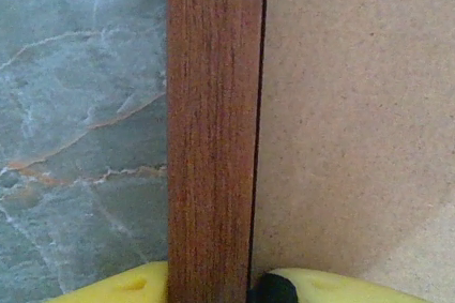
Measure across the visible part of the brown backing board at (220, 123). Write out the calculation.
Real size ≈ 1.4 cm
Edges: (169, 123), (256, 123)
Size in pixels = 256 - 169 = 87 px
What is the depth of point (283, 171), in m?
0.089
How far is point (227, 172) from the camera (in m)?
0.073
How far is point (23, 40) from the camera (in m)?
0.080
